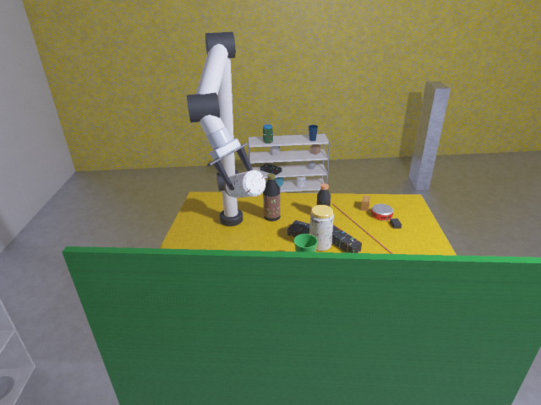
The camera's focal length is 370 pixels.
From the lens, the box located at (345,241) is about 1.33 m away.
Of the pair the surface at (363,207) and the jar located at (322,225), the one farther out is the surface at (363,207).
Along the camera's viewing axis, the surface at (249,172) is 1.00 m out.
